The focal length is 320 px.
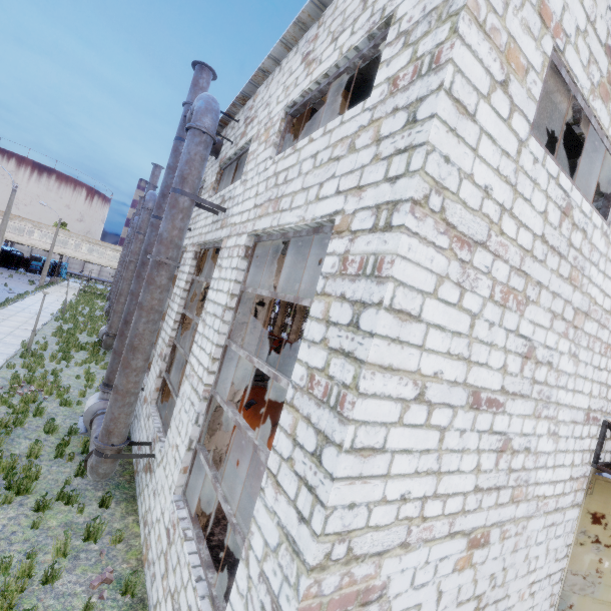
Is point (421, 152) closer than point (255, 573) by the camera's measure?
Yes

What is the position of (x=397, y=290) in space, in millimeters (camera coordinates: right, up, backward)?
(815, 127, -2828)

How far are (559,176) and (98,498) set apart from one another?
11.2 m

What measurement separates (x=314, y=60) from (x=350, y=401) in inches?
227

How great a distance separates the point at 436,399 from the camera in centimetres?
331

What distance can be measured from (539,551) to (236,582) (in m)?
5.09

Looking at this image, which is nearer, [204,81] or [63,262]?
[204,81]

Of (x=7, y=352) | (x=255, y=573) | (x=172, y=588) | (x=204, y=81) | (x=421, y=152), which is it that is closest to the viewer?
(x=421, y=152)

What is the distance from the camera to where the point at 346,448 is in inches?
108

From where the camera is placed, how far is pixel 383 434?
2961 millimetres

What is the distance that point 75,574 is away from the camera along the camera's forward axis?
19.5 feet

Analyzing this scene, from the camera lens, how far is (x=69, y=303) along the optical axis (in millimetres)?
32760

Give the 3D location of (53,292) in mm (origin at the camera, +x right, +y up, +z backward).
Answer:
(-30238, 1476, -39154)

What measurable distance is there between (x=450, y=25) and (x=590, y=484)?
7997 mm

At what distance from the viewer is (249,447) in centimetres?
955

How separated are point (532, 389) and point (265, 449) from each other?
375 centimetres

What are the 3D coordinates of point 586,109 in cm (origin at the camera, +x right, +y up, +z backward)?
(378, 263, -426)

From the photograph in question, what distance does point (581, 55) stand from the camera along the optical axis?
13.0 feet

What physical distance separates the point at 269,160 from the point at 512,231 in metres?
4.41

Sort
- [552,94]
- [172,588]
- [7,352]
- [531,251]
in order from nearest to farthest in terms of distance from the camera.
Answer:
[531,251], [552,94], [172,588], [7,352]

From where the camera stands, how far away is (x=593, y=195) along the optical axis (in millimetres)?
9466

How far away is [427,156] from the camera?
9.24ft

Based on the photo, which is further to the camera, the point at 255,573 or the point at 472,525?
the point at 472,525
